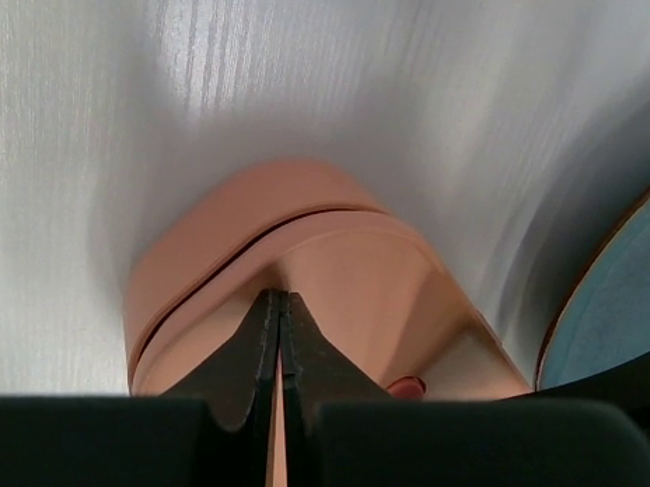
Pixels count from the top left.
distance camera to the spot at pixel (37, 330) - 7.3 in.
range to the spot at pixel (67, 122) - 6.1 in.
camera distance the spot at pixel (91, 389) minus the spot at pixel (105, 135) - 1.8 in.
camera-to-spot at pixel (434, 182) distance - 8.6 in.
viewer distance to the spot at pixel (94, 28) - 5.7 in.
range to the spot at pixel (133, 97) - 6.2 in.
